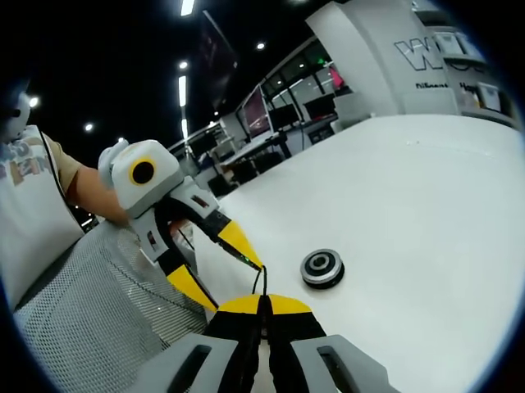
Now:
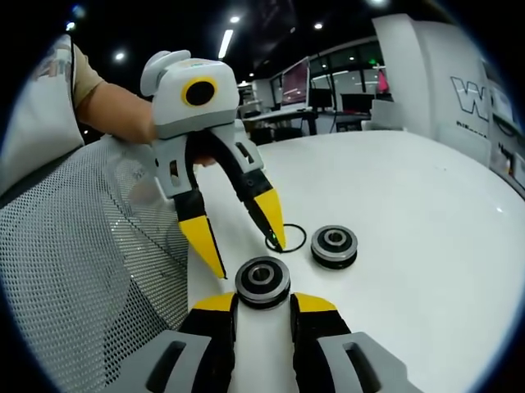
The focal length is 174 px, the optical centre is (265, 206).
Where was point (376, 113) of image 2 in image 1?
[340, 110]
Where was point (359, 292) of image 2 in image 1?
[354, 301]
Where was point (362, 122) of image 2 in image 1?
[332, 124]
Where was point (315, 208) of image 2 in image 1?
[301, 236]
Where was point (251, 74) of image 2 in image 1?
[216, 113]
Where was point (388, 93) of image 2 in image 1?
[345, 86]
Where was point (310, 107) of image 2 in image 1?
[276, 133]
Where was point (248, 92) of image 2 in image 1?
[219, 131]
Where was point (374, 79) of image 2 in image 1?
[328, 77]
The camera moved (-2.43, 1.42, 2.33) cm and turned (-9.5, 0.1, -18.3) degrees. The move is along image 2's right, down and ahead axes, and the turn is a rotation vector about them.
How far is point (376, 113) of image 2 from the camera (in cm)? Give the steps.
Match in image 1: (340, 110)
Lens distortion: too large to triangulate
Depth by eye ≈ 144.0 cm
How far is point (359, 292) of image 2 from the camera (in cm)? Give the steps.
Match in image 1: (354, 301)
Lens distortion: too large to triangulate
Depth by eye ≈ 11.1 cm
